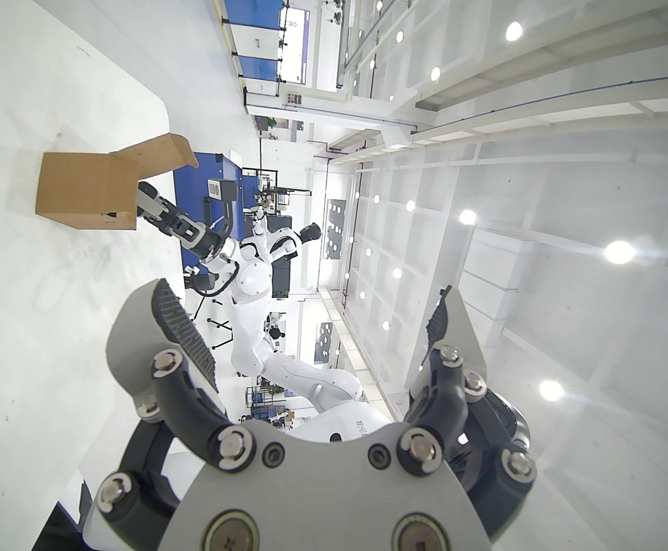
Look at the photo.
Operator: Along the viewing direction, how far away is point (402, 301)?
Robot: 5.77 m
Operator: Does point (83, 362) or point (453, 25) sit farther from the camera?
Robot: point (453, 25)
Operator: How far away does point (284, 103) sit from the point where this was shot?
Robot: 5.23 m
